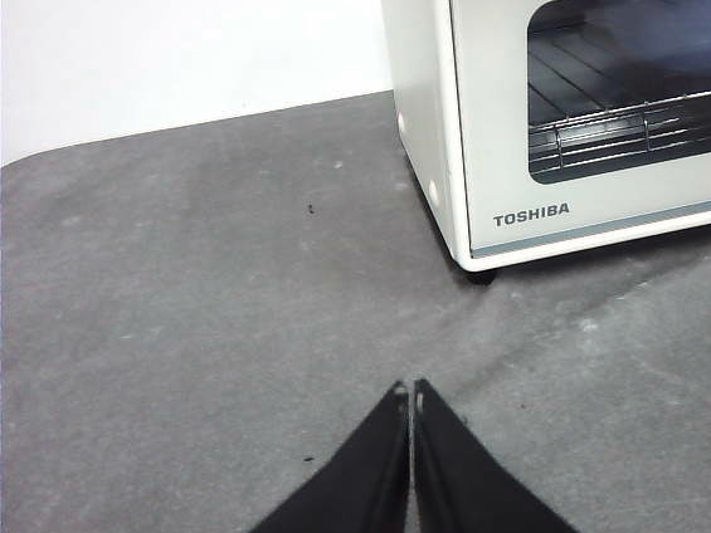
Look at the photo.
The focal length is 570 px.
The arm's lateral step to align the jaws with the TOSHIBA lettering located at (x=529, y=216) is 6.3 cm to the right.
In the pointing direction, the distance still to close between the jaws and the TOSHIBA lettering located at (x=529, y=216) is 18.1 cm.
